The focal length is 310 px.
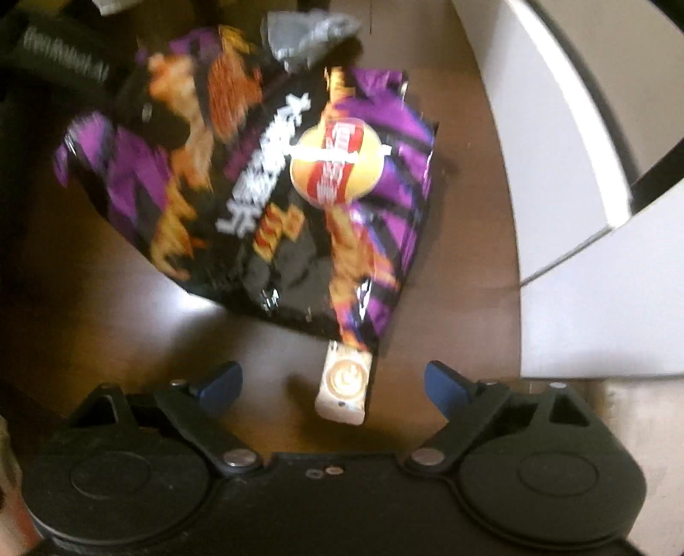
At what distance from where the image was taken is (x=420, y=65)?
0.875ft

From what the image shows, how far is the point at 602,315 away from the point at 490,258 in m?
0.11

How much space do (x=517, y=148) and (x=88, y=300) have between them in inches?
15.30

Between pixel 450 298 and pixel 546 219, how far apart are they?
86 millimetres

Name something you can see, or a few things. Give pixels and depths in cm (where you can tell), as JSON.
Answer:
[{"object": "small cream sachet", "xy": [344, 385]}, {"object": "chip bag", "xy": [256, 192]}, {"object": "paper wad", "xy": [308, 34], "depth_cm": 20.6}]

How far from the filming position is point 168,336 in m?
0.21

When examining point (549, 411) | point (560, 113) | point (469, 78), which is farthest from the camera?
point (469, 78)

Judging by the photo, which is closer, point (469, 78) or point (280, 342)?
point (280, 342)

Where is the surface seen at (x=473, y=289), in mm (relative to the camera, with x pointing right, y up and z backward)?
(98, -2, -206)

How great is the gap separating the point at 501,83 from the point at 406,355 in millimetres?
253

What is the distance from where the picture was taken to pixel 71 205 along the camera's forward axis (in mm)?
251

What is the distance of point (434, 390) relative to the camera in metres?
0.11

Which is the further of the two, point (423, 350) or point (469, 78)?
point (469, 78)

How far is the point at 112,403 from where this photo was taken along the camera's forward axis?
2.64 inches

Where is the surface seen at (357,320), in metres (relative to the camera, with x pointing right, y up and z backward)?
(0.014, -0.020, -0.187)

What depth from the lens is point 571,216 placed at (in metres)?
0.14

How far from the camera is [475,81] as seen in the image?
0.26 m

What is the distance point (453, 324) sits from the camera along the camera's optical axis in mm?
201
